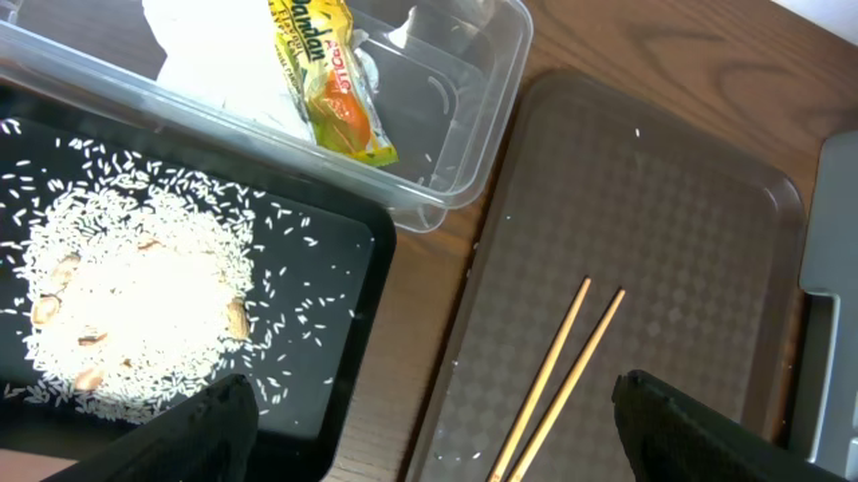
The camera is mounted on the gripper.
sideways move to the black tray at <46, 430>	Left by 9.2 inches
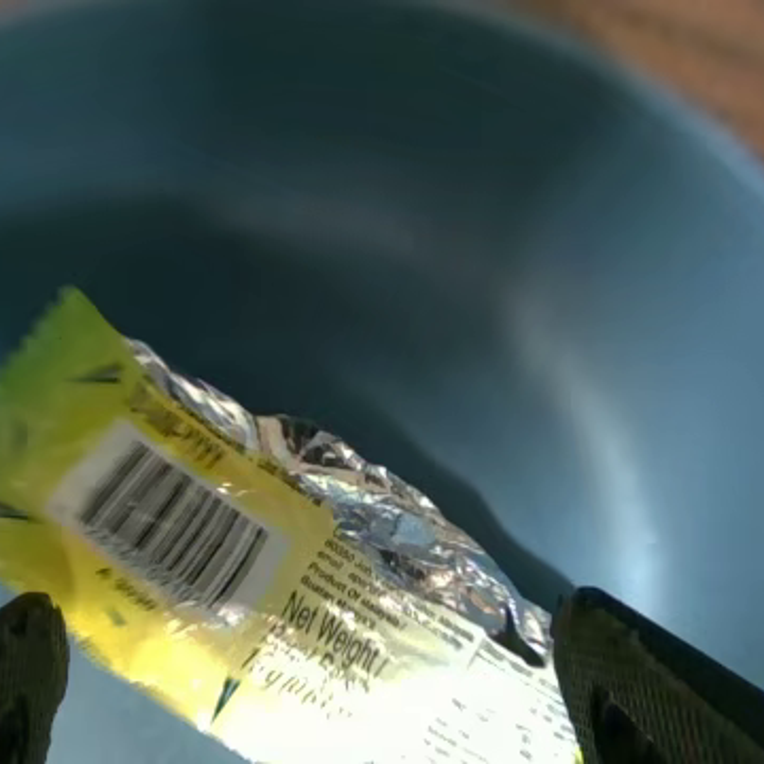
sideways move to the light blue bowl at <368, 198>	Right by 0.5 inches
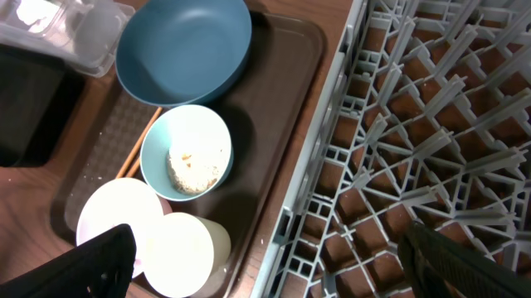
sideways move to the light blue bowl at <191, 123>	Left by 3.8 inches
